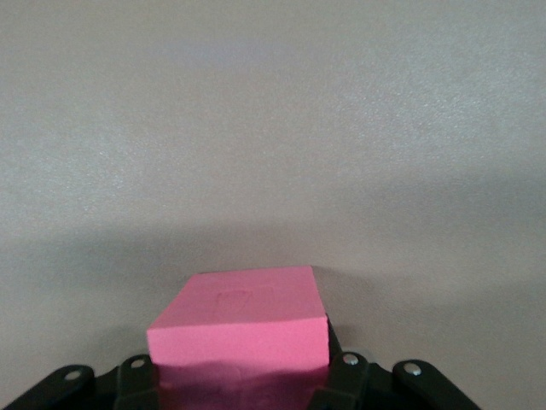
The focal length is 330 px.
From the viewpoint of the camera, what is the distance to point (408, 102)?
0.508 ft

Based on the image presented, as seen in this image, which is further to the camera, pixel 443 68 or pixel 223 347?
pixel 443 68

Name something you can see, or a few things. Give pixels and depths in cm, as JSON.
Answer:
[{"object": "red block", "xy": [241, 330], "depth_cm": 10.3}]

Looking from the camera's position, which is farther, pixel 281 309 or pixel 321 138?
pixel 321 138

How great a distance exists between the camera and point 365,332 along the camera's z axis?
164 mm

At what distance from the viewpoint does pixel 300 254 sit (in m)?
0.16

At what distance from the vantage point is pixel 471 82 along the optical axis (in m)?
0.15

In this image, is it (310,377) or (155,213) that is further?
(155,213)

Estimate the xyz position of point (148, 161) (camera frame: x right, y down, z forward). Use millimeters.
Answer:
(-63, -22, 164)

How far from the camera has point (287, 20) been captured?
0.511 ft

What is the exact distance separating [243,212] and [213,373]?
0.08 meters

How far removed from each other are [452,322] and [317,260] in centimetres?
7.3

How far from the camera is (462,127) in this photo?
0.506 ft

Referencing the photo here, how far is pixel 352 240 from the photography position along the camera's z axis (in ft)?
0.53

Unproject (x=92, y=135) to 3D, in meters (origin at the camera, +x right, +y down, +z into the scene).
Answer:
(-0.092, -0.036, 0.165)

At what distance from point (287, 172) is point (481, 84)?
99 millimetres

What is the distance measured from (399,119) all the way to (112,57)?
5.65 inches

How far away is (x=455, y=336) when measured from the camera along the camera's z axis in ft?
0.53
